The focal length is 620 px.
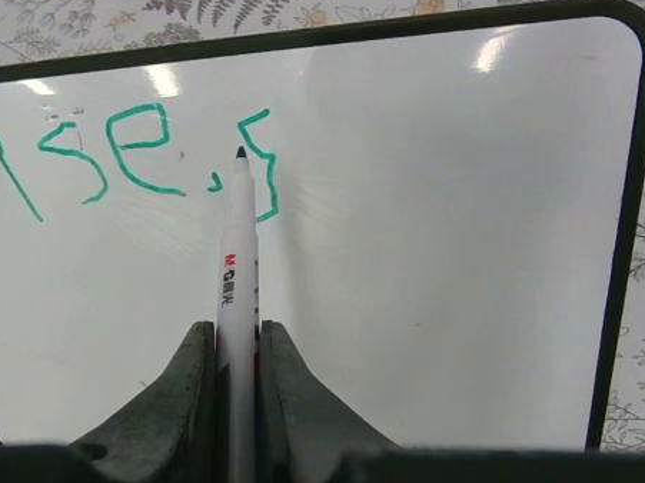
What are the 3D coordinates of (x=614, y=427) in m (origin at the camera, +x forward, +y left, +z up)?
(0.312, -0.138, -0.090)

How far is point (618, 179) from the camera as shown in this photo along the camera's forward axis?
0.211 m

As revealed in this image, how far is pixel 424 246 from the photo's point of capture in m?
0.228

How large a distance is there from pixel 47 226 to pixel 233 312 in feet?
0.491

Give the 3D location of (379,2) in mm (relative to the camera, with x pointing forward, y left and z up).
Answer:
(423, -36, 159)

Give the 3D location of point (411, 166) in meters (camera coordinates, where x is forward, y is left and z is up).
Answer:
(0.216, -0.029, 0.025)

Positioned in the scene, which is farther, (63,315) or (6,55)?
(6,55)

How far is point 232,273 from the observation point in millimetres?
146

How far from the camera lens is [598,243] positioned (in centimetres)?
22.1

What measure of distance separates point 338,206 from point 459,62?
0.062 meters

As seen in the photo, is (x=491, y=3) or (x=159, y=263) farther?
(x=491, y=3)

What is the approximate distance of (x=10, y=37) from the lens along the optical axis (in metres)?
0.473

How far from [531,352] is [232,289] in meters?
0.146

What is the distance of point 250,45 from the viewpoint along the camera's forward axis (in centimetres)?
21.3

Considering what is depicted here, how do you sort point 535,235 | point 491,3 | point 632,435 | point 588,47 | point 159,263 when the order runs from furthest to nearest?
point 491,3 > point 632,435 > point 159,263 > point 535,235 > point 588,47

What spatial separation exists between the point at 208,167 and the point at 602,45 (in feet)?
0.432

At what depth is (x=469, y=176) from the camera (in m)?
0.214

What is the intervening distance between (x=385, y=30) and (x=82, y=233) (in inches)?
5.55

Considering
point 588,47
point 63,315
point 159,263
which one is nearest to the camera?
point 588,47

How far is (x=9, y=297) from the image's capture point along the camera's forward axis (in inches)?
10.53

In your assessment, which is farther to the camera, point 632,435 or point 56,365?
point 632,435

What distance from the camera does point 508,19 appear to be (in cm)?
20.6

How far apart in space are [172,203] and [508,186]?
4.72 inches
